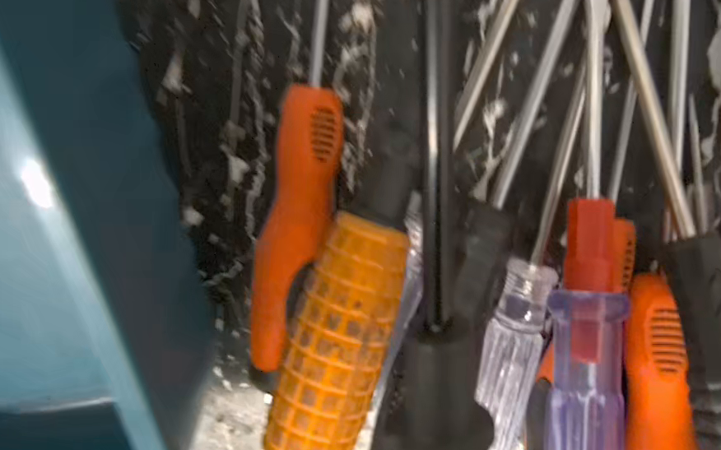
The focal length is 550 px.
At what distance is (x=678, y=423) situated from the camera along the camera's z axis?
136mm

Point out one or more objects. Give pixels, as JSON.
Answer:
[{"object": "red-and-black screwdriver", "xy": [436, 409]}]

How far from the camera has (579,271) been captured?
138 mm

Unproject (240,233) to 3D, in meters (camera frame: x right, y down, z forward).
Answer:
(-0.037, 0.003, 0.186)

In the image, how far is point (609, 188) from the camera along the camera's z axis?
15.4 centimetres

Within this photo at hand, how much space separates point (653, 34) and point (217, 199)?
14.0 cm

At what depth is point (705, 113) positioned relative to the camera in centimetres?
14.4

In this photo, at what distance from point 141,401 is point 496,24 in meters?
0.123

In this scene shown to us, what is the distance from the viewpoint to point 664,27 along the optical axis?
14.3 cm

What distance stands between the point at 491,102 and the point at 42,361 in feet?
0.548

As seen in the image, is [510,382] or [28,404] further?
[28,404]

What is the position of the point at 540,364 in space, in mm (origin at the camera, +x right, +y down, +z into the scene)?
(53, 38, 156)

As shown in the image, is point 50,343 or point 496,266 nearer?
point 496,266

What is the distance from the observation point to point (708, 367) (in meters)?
0.122

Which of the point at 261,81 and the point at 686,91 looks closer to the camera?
the point at 686,91

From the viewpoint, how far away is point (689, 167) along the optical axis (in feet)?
0.480

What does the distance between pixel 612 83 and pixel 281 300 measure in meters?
0.110

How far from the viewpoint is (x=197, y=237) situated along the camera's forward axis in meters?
0.190
